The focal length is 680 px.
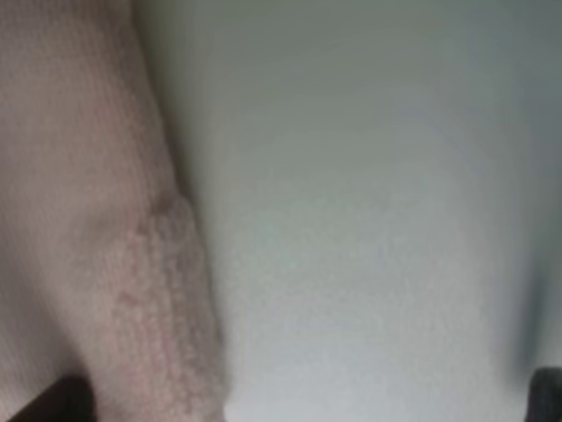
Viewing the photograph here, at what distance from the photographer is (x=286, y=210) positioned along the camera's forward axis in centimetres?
11.5

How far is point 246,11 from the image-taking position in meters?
0.103

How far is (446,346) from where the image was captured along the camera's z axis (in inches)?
4.93

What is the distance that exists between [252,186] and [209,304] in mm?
24

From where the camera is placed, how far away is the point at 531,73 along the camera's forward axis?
106 mm

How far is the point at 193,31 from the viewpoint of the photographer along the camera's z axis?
104 millimetres

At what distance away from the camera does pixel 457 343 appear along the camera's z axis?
4.92 inches

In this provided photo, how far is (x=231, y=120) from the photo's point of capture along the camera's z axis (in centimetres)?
10.9

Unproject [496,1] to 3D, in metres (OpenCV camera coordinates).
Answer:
(0.032, -0.031, 0.102)

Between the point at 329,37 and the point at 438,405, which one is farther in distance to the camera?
the point at 438,405

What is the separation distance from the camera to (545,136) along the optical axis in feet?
0.359

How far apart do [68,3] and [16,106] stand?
0.059ft

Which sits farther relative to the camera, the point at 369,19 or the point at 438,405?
the point at 438,405

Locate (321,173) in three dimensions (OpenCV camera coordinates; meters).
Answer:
(0.007, -0.006, 0.113)

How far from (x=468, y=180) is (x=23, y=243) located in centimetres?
7.6

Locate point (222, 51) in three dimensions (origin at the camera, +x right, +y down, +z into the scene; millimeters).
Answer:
(-9, -24, 105)

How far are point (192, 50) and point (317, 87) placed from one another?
0.066 feet

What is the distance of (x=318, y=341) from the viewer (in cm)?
12.6

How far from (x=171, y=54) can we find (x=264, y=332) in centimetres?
5.2

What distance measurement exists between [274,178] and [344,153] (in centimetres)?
1.2
